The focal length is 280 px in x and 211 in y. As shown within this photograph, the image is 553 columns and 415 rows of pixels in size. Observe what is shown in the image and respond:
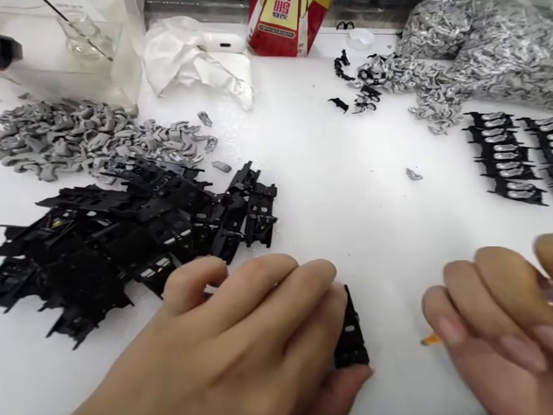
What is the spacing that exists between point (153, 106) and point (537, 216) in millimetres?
354

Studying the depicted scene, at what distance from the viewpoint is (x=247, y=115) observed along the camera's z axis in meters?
0.224

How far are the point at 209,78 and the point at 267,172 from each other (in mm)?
109

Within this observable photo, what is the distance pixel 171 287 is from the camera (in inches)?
5.63

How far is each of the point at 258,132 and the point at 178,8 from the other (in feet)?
0.717

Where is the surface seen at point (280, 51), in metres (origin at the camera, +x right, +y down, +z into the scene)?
(0.003, -0.201, 0.240)

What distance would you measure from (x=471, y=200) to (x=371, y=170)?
0.094 m

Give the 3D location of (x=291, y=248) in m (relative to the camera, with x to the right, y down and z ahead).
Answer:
(0.011, 0.038, 0.211)

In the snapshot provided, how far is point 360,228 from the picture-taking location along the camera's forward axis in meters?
0.221

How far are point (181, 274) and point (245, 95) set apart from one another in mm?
183

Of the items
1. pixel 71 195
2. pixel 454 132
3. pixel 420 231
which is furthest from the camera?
pixel 454 132

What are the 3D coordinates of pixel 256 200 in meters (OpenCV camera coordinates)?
(-0.014, -0.008, 0.201)

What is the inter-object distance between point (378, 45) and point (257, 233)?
318 millimetres

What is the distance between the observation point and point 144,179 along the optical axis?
0.557 feet

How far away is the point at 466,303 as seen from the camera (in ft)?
0.446

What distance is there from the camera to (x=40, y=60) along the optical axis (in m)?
0.152

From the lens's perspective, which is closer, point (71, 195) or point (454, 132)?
point (71, 195)

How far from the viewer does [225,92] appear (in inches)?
8.53

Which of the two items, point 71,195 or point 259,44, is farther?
point 259,44

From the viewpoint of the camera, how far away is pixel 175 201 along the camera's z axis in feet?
0.583

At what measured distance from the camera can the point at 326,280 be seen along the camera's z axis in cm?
14.5

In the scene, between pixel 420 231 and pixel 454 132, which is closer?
pixel 420 231

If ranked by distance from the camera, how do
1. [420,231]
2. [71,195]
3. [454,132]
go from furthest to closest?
[454,132]
[420,231]
[71,195]
